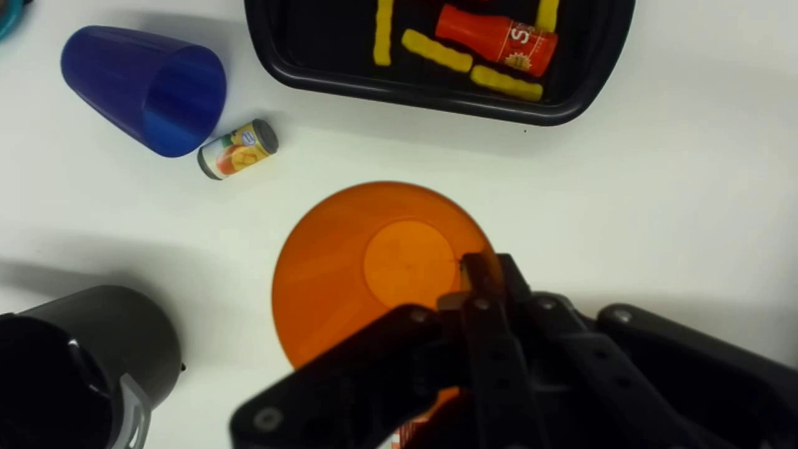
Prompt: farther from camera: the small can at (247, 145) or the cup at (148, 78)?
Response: the small can

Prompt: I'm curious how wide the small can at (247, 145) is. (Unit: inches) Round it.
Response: 1 in

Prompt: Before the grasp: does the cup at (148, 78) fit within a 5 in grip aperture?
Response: yes

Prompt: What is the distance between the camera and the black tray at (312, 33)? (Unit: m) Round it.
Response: 0.33 m

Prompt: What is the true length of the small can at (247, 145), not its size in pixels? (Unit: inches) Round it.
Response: 2 in

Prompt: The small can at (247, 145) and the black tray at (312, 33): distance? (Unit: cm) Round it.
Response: 9 cm

